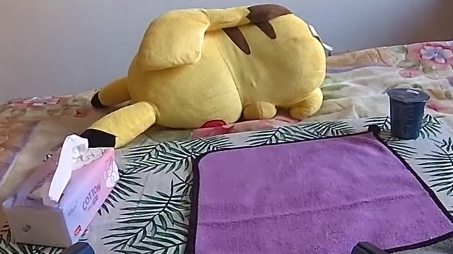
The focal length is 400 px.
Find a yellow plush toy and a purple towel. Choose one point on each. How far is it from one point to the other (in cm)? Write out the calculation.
Yellow plush toy: at (232, 64), depth: about 71.2 cm
Purple towel: at (279, 214), depth: about 42.3 cm
Difference across the image: about 23.6 cm
Depth difference = 71.2 - 42.3 = 28.9 cm
Distance = sqrt(difference across the image^2 + depth difference^2) = sqrt(23.6^2 + 28.9^2) = 37.3 cm
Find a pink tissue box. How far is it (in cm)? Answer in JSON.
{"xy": [35, 223], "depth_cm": 39.5}
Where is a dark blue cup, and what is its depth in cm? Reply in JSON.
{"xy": [405, 102], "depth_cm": 54.0}
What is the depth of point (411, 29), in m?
1.701
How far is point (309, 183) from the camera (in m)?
0.472
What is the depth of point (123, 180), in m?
0.533
